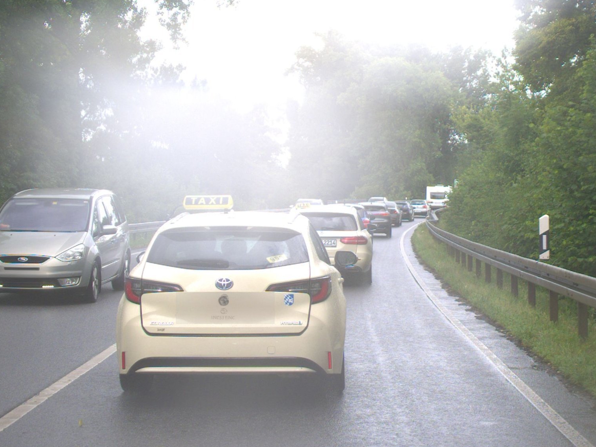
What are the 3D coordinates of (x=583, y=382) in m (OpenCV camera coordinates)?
(2.37, 1.31, 11.14)

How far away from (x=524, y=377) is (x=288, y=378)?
318 centimetres

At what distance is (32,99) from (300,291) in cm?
2612

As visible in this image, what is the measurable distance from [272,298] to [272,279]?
13cm

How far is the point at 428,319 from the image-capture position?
17.8 metres

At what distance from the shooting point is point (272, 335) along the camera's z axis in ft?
31.1

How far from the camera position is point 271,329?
9522 millimetres

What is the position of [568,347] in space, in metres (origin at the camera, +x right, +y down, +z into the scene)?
(2.76, 1.25, 13.70)

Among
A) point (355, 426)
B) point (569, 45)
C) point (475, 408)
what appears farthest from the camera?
point (569, 45)

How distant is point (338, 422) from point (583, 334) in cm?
712

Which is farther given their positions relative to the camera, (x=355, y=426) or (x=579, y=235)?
(x=579, y=235)

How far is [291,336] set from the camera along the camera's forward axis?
9.48m

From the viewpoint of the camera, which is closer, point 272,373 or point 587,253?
point 272,373

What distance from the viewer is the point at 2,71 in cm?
3242

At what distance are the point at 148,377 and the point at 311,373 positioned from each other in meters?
1.19

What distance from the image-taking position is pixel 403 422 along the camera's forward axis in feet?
31.1

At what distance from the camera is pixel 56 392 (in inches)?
424

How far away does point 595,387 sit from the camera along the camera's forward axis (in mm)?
10714

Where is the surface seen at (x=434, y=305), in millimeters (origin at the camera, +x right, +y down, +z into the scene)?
(2027, 1212, 19984)

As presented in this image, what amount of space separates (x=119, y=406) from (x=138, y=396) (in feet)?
0.63

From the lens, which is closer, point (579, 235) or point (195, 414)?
point (195, 414)

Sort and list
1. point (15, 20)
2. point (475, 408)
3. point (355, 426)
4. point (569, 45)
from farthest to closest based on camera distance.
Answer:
1. point (15, 20)
2. point (569, 45)
3. point (475, 408)
4. point (355, 426)

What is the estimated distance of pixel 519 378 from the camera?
11.9 metres
